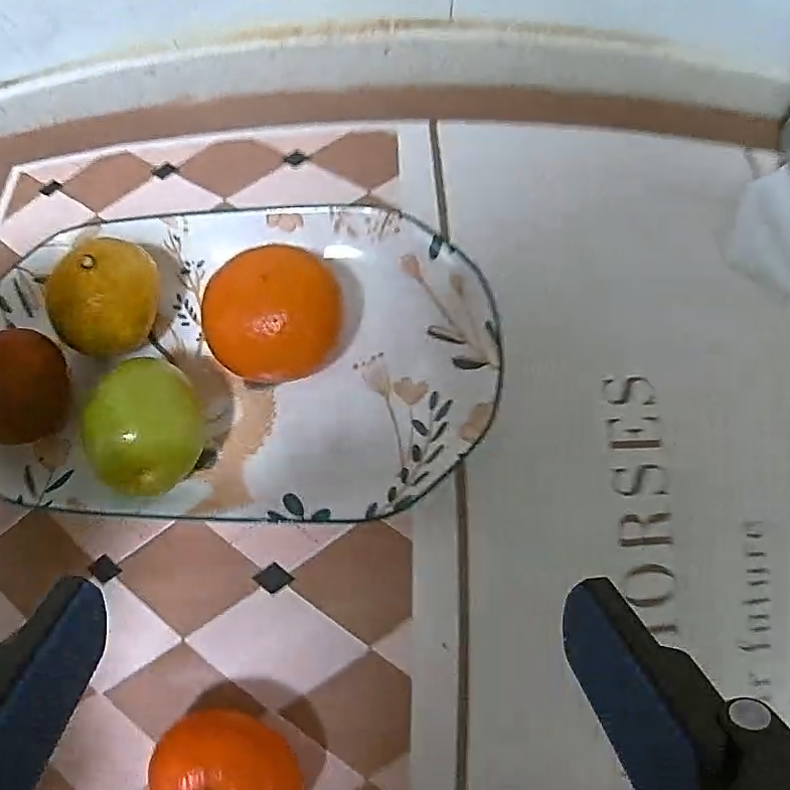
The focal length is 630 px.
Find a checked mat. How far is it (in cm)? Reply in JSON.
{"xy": [237, 616], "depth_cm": 26.7}
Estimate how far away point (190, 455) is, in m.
0.250
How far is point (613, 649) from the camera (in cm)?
8.5
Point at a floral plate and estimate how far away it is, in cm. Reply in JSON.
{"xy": [438, 294], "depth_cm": 29.5}
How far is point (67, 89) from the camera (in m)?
0.358
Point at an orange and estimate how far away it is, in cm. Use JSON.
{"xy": [272, 311], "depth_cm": 25.6}
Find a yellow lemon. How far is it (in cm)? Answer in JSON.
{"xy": [103, 296], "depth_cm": 26.4}
